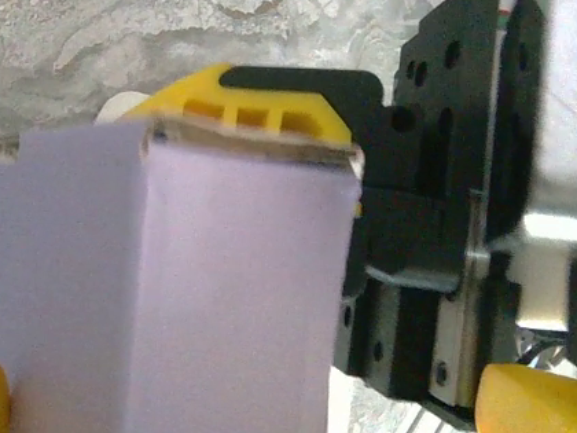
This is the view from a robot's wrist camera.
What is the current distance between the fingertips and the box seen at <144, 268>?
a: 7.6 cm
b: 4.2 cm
b

